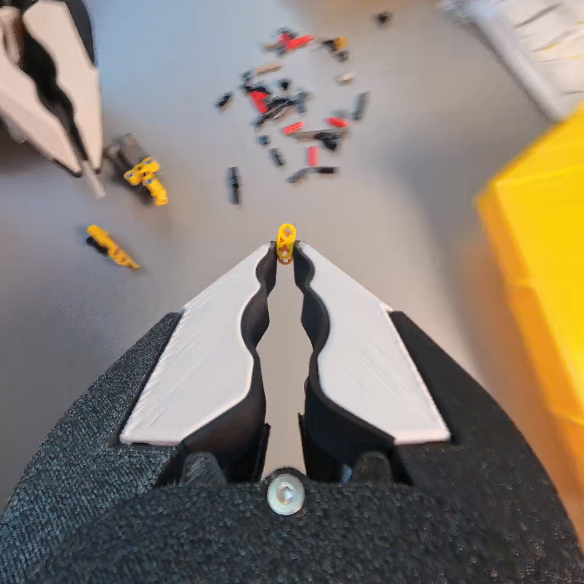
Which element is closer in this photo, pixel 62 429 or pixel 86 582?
pixel 86 582

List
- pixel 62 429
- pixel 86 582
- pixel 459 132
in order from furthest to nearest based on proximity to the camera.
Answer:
pixel 459 132, pixel 62 429, pixel 86 582

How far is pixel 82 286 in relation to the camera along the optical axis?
10.01 inches

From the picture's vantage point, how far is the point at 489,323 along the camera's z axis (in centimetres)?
22.9

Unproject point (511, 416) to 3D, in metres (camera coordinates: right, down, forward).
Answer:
(0.141, 0.079, 0.218)

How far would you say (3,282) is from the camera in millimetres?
259

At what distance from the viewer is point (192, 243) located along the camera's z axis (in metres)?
0.255

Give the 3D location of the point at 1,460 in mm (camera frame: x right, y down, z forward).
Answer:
(-199, 114, 232)

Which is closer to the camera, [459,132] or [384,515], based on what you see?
[384,515]

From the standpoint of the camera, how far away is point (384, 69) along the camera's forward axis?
273 mm

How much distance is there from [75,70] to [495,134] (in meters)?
0.294

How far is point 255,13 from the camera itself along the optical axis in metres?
0.294

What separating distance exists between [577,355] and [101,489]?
213 millimetres

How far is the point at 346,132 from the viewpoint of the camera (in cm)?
26.2

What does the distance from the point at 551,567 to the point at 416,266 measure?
0.207m

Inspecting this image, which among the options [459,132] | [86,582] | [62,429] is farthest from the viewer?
[459,132]

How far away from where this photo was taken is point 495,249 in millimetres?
208

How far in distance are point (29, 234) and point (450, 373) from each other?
1.043ft

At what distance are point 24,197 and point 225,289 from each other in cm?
27.4

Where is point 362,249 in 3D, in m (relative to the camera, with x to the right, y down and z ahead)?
(0.053, -0.033, 0.246)

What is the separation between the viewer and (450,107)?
0.262 metres

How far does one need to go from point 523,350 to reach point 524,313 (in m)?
0.045
